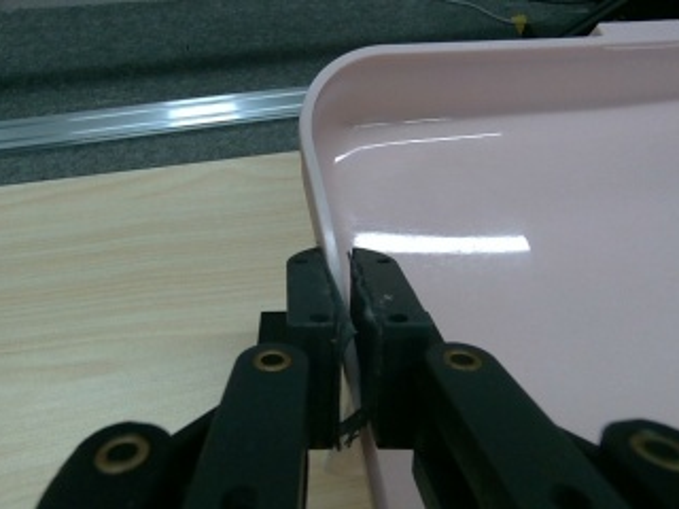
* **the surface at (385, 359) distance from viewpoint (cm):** 7.8
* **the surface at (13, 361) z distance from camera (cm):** 20.5
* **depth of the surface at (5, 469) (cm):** 18.6
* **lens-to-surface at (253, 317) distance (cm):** 23.3
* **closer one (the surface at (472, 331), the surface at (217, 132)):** surface at (472, 331)
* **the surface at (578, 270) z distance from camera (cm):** 17.9
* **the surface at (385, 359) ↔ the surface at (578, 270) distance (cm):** 12.9
